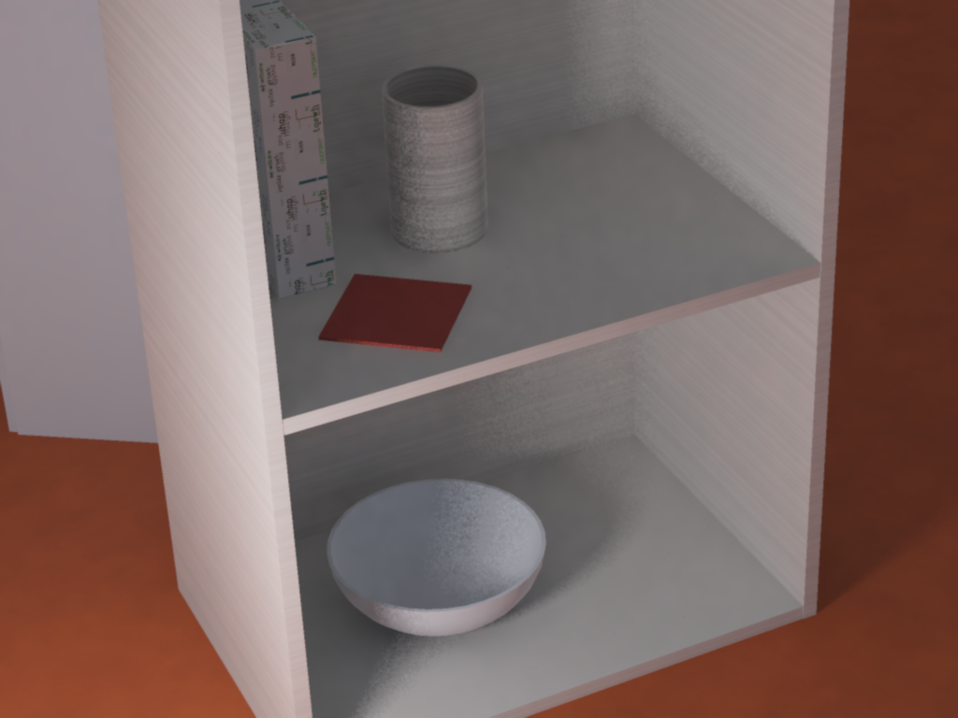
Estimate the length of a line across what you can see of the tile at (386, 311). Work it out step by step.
Physical size ≈ 8.1 cm
Edges: (336, 306), (456, 318)
Size in the image = sqrt((456 - 336)^2 + (318 - 306)^2) = 121 px
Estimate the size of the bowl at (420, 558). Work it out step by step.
Physical size ≈ 15.8 cm
Edges: (329, 564), (544, 550)
Size in the image = sqrt((544 - 329)^2 + (564 - 550)^2) = 215 px
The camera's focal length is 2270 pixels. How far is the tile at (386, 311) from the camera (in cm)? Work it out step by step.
Depth = focal length * physical size / size in the image = 2270 * 8.1 / 121 = 152.0 cm
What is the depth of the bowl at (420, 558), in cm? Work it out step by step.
Depth = focal length * physical size / size in the image = 2270 * 15.8 / 215 = 166.8 cm
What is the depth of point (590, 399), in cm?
182.4
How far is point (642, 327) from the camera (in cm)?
146.9
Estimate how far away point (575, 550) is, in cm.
173.5
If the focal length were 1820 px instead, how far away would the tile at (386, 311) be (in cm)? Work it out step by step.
Depth = focal length * physical size / size in the image = 1820 * 8.1 / 121 = 121.8 cm
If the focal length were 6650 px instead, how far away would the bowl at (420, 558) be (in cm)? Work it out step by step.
Depth = focal length * physical size / size in the image = 6650 * 15.8 / 215 = 488.7 cm
